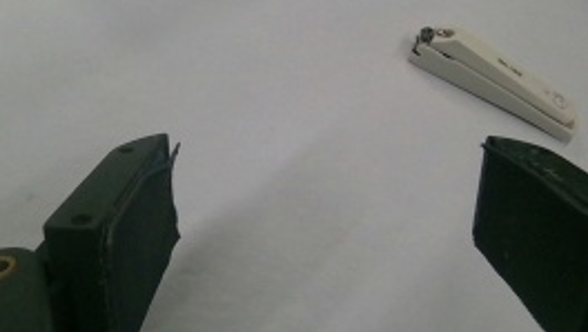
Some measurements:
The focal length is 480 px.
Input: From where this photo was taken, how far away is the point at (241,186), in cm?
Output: 14.0 centimetres
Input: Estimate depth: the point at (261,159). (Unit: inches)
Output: 5.7 inches
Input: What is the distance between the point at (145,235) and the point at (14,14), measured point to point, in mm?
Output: 106 millimetres
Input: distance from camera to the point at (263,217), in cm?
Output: 13.7 centimetres
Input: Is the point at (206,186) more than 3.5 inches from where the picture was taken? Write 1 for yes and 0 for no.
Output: 1
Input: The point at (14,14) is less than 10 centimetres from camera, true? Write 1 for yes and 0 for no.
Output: 0
